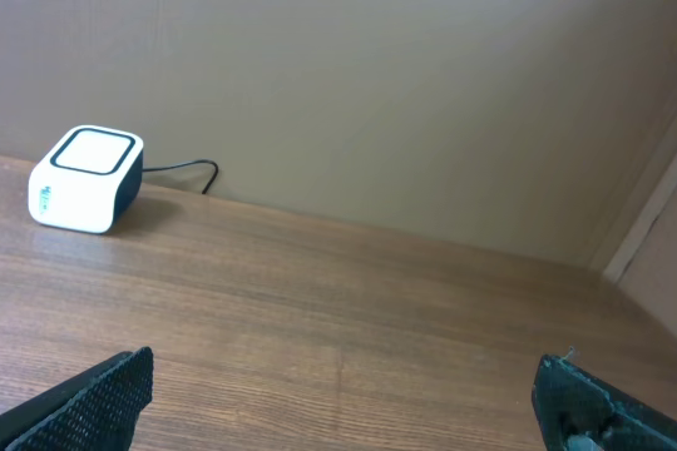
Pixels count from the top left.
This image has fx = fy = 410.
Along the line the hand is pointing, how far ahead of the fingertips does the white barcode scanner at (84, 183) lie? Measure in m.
0.345
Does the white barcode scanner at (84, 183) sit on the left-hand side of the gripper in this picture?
Yes
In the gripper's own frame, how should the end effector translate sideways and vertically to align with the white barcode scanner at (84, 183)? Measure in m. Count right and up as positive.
(-0.279, -0.071)
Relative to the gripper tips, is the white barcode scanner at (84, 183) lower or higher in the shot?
Higher
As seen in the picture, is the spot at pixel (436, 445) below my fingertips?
Yes
